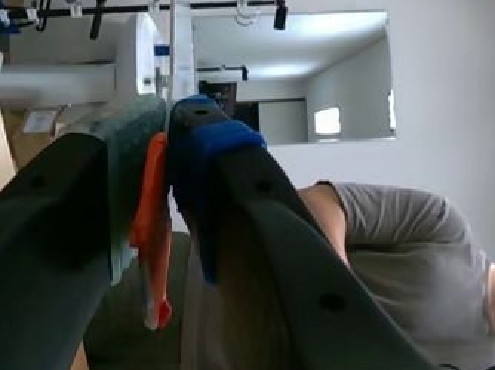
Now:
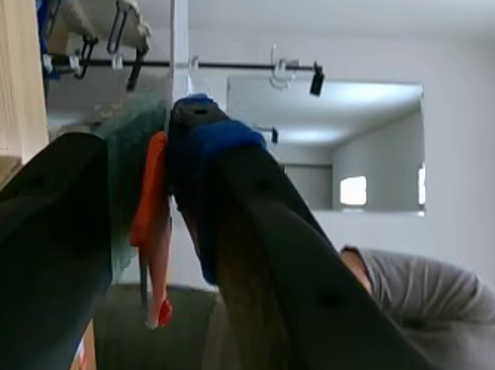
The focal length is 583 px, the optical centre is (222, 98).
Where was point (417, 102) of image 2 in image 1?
[382, 29]
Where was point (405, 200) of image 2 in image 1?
[377, 126]
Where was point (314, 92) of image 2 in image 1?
[279, 26]
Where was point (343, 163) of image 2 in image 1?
[315, 95]
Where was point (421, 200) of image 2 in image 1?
[392, 125]
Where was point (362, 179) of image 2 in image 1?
[335, 110]
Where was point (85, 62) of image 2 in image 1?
[43, 14]
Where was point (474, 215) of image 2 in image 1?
[443, 135]
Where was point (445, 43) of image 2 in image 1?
out of view
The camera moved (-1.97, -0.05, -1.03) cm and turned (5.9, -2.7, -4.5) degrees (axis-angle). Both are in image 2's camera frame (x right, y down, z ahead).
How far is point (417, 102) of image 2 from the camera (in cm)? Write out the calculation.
Match in image 1: (382, 29)
Lens distortion: small
Without the rotation = (382, 29) rotated by (-5.9, 2.7, 4.5) degrees = (414, 103)
Parallax in x = 414 - 417 = -3 px, too small to triangulate
Depth ≈ 251.1 cm
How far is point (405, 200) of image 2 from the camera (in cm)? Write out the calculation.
Match in image 1: (377, 126)
Lens distortion: small
Without the rotation = (377, 126) rotated by (-5.9, 2.7, 4.5) degrees = (404, 201)
Parallax in x = 404 - 405 = -1 px, too small to triangulate
Depth ≈ 254.6 cm
